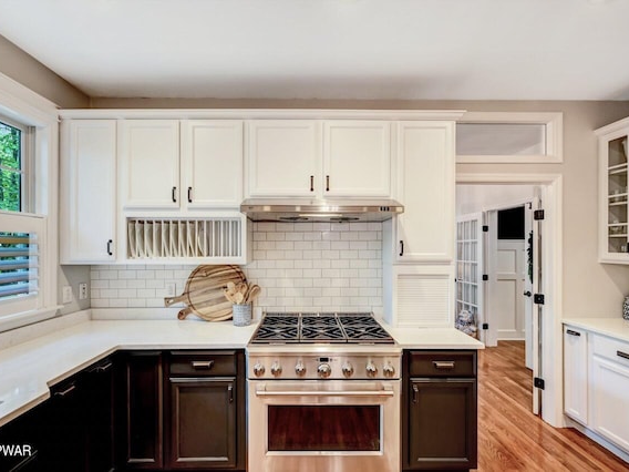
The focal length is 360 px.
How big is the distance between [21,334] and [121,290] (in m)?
0.73

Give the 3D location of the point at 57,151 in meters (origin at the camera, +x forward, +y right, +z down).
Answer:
(2.41, -1.76, -0.58)

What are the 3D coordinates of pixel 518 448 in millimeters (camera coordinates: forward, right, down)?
(2679, 1489, 1549)

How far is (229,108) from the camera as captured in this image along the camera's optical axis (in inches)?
112

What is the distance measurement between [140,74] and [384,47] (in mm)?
1642

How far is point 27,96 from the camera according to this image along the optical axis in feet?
6.99

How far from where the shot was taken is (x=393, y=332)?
95.6 inches

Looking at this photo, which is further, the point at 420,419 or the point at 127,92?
the point at 127,92

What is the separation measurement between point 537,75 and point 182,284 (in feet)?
9.84

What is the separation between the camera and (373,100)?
2.89 metres

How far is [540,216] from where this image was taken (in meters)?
3.07

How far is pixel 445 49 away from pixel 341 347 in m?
1.88

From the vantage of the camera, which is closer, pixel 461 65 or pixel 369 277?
pixel 461 65

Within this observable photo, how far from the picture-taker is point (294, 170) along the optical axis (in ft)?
8.17

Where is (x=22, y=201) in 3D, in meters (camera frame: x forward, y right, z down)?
(2.28, -1.89, -0.23)

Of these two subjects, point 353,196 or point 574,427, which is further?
point 574,427

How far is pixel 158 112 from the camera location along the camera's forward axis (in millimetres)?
2444

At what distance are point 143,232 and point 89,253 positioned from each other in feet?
1.25

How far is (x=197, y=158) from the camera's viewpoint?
248 cm

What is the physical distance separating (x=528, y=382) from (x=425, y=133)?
122 inches

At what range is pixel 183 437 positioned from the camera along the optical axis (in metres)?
2.14

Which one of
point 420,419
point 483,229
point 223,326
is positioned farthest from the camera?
point 483,229

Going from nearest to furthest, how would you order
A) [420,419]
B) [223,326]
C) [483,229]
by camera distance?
[420,419] < [223,326] < [483,229]
